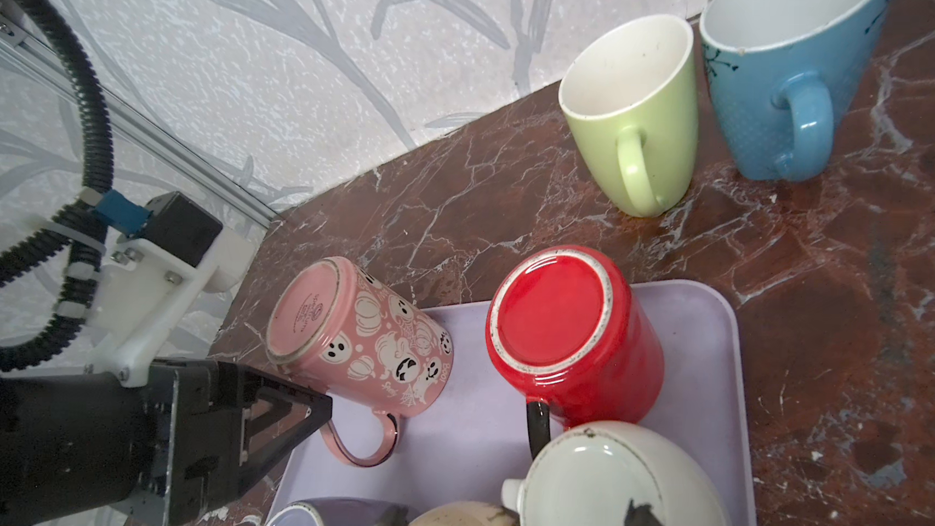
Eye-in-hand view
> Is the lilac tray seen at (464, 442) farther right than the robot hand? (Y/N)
N
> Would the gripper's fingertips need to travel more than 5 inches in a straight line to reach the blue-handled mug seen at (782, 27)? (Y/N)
Y
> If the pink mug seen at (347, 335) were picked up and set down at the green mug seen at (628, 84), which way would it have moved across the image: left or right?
right
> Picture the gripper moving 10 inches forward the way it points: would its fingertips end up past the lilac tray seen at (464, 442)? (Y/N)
Y
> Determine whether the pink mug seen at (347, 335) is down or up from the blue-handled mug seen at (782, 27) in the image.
down
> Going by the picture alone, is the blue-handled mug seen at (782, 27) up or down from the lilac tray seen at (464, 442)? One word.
up
